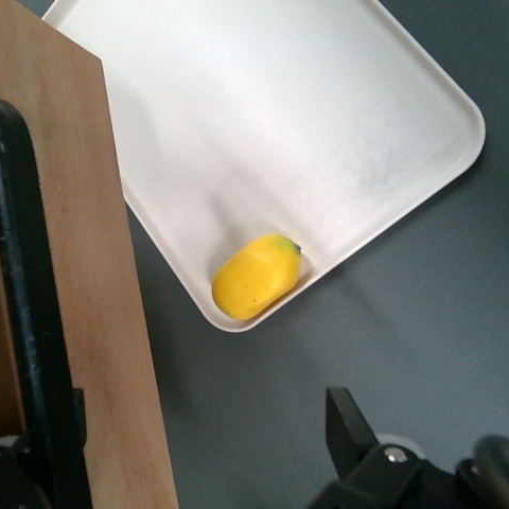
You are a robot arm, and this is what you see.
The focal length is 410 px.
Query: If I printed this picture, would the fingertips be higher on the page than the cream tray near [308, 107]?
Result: Nope.
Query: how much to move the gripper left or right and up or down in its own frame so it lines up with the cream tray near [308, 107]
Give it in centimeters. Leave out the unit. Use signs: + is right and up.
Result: (7.5, 15.0)
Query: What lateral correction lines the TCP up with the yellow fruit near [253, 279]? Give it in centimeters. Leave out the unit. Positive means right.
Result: 2.9
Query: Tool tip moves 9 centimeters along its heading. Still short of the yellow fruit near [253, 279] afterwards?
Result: Yep.
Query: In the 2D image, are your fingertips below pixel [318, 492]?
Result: Nope.
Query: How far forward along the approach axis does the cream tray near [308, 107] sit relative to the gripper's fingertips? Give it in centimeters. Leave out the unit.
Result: 20.3
